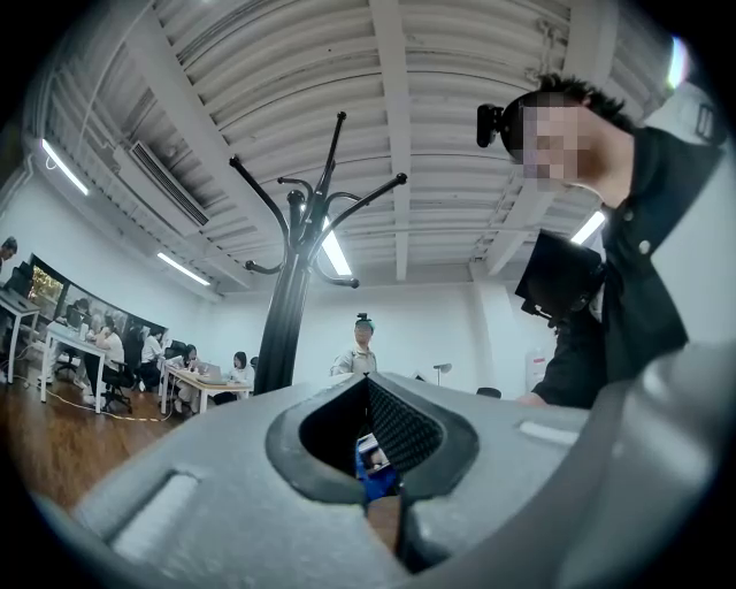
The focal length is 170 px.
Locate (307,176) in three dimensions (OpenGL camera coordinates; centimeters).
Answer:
(-69.3, 129.3, -175.3)

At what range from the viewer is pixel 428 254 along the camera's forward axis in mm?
3033

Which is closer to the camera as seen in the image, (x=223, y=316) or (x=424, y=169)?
(x=424, y=169)

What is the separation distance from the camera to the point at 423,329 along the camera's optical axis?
284.3 centimetres

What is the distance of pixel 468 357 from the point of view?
8.335 feet

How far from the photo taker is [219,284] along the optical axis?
4.05m

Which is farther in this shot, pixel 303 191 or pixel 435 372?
pixel 435 372

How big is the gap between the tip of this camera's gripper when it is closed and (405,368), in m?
2.91

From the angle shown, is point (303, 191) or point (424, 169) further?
point (303, 191)

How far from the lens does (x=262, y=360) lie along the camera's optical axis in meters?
0.21

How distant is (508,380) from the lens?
81.19 inches

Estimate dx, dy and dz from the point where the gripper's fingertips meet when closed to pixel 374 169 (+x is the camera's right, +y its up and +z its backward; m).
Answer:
(0.069, 1.359, -1.586)

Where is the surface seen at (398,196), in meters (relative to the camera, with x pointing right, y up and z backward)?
(0.340, 1.003, -1.749)

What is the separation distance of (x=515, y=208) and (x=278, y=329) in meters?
2.88

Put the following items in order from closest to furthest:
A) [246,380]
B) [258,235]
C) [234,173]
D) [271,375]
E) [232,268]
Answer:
[271,375] < [234,173] < [246,380] < [258,235] < [232,268]

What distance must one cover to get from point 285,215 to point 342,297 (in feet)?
5.74

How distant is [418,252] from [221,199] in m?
3.26

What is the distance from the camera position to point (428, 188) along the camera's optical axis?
1865 millimetres

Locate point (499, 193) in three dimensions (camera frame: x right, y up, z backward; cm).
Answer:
(171.7, 122.2, -176.3)

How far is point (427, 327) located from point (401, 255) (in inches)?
51.03

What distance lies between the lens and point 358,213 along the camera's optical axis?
2.26 metres

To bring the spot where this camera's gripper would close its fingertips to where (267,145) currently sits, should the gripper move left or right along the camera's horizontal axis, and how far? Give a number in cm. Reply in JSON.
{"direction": "left", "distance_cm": 106.0}

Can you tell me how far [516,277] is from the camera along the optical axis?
280.4 centimetres

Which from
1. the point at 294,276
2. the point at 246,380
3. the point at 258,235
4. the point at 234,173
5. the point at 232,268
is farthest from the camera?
the point at 232,268

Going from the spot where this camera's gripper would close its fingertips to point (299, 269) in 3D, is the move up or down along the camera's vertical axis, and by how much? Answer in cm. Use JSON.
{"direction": "up", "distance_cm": 8.4}

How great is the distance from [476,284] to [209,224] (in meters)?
4.86

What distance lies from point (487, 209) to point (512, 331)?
1.99 m
